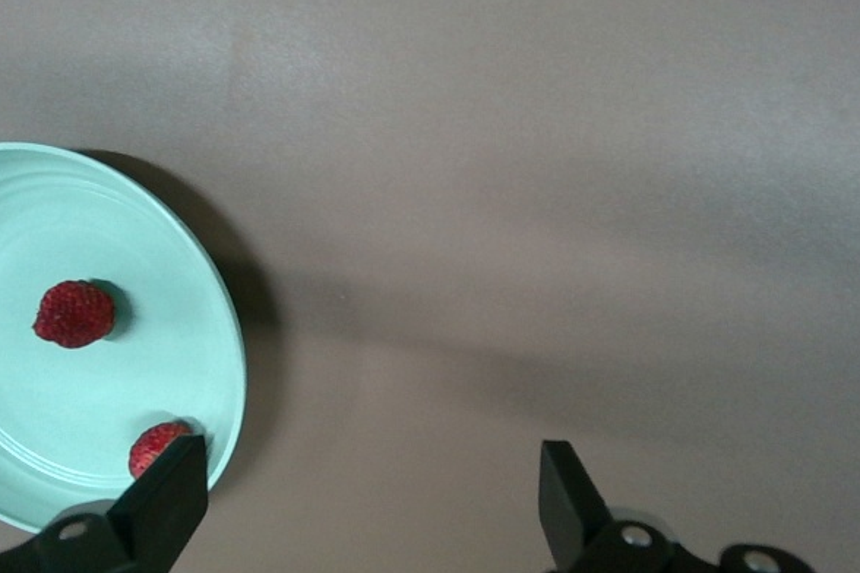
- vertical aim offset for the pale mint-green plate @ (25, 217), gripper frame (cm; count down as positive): -7
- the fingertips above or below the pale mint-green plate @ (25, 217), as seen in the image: below
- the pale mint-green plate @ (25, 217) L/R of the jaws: left
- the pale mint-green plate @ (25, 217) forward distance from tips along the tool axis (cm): 12
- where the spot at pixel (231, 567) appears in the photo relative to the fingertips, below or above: below
